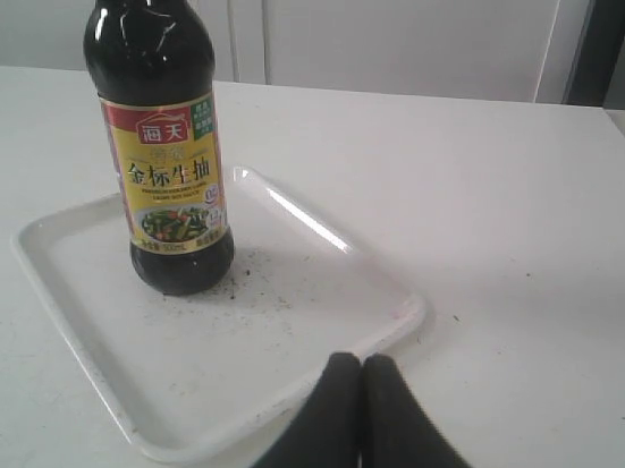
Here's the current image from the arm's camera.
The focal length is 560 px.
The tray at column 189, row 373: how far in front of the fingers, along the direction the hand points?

Only counting the approach direction, the tray at column 189, row 373 is forward of the fingertip plane by 18.0 centimetres.

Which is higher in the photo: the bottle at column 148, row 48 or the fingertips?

The bottle at column 148, row 48 is higher in the photo.

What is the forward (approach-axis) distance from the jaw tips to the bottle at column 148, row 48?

The gripper's remaining advance to be level with the bottle at column 148, row 48 is 20.1 centimetres.

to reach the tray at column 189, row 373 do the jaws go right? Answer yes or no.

no

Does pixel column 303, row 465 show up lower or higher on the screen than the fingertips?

Pixel column 303, row 465 is lower in the 2D image.

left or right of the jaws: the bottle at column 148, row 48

From the hand's current position, the bottle at column 148, row 48 is to the left.

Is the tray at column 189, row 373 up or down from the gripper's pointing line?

For pointing at the tray at column 189, row 373, the required vertical shift in the gripper's frame is down.

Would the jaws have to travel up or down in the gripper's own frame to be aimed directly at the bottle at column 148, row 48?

In the end effector's frame, the vertical direction toward the bottle at column 148, row 48 is up.

